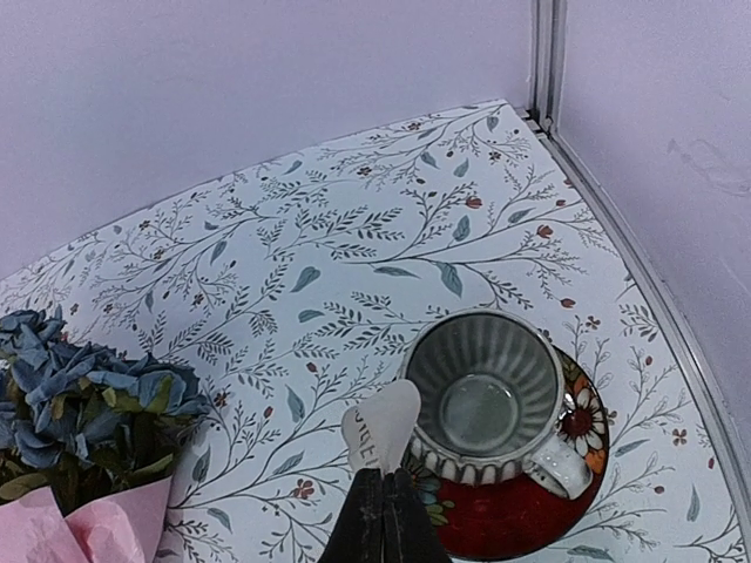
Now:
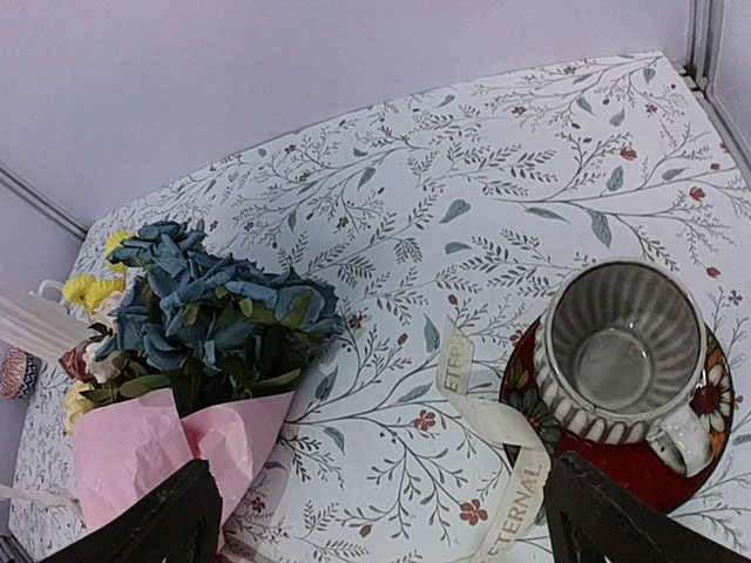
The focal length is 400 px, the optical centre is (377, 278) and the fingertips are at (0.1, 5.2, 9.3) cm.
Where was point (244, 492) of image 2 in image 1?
out of view
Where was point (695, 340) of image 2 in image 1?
[552, 374]
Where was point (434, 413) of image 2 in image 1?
[311, 481]
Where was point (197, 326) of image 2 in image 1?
[66, 419]
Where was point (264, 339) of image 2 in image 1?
[132, 427]
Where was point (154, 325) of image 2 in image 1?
[23, 421]
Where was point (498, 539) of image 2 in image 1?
out of view
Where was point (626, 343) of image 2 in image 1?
[487, 385]
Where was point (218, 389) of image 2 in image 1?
[97, 483]
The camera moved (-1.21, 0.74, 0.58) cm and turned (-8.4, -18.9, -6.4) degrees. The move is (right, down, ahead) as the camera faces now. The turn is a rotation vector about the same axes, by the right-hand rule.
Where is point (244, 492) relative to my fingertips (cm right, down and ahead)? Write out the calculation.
In image 1: out of view, so can't triangulate
Estimated depth ≈ 26.0 cm
Right of the camera ≈ -10.0 cm
Down from the camera ≈ 16.0 cm
From the fingertips = (right, down, depth) - fingertips = (-10.0, 16.0, 26.0) - (0.1, 5.2, 9.3) = (-10.1, 10.8, 16.7) cm
Would the fingertips close on that exact spot? no
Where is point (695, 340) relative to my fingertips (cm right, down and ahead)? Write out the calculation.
In image 1: (552, 374)
Lens distortion: too large to triangulate
Estimated depth ≈ 15.2 cm
Right of the camera ≈ 15.7 cm
Down from the camera ≈ 3.1 cm
From the fingertips = (right, down, depth) - fingertips = (15.7, 3.1, 15.2) - (0.1, 5.2, 9.3) = (15.6, -2.1, 5.9) cm
Would the fingertips close on that exact spot? no
